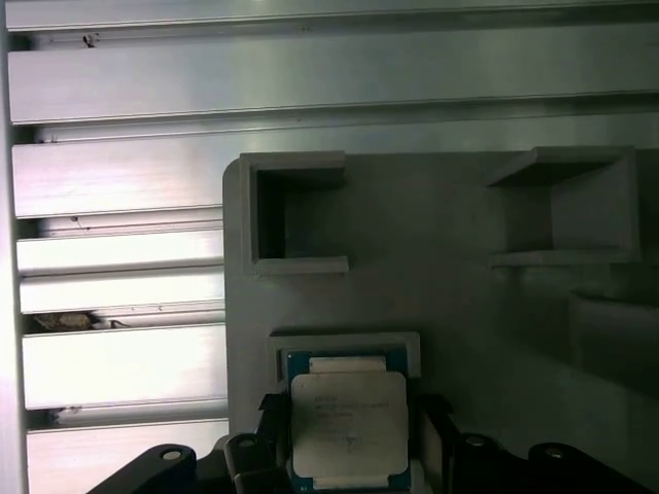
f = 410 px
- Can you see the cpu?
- yes
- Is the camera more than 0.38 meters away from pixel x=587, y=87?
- no
